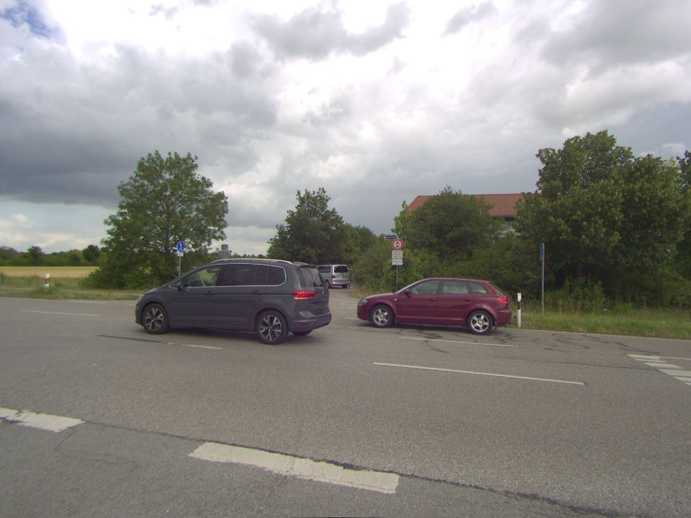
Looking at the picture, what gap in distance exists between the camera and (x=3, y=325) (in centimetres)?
907

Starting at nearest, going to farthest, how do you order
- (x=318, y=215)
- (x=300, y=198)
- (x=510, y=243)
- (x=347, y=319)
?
1. (x=347, y=319)
2. (x=510, y=243)
3. (x=318, y=215)
4. (x=300, y=198)

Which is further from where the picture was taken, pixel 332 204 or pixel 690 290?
pixel 332 204

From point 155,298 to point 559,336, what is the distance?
9609 mm

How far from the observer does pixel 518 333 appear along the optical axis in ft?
35.4

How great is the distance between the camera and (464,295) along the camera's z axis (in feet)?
36.3

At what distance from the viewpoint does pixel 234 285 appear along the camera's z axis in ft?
28.3

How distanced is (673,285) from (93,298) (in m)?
27.2

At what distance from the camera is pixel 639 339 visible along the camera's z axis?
10.6 meters

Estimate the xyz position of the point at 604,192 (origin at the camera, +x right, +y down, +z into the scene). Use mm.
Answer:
(11213, -2762, 18584)

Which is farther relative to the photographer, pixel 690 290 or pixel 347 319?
pixel 690 290

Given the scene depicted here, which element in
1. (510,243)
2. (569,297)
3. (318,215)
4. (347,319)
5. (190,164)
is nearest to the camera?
(347,319)

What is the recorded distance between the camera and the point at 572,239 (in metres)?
19.6

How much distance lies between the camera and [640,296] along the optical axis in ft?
72.9

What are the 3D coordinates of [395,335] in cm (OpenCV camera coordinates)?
(115, 168, 978)

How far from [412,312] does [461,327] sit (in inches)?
53.2

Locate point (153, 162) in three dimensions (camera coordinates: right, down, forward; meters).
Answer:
(-12.53, -6.02, 27.56)

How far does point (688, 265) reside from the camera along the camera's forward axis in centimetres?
2487

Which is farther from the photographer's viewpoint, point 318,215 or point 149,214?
point 318,215

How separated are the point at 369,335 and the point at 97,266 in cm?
2428

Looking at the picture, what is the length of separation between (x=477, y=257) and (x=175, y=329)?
20159 millimetres

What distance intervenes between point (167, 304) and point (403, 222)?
26957 millimetres

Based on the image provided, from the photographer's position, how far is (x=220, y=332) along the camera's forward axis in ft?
30.7
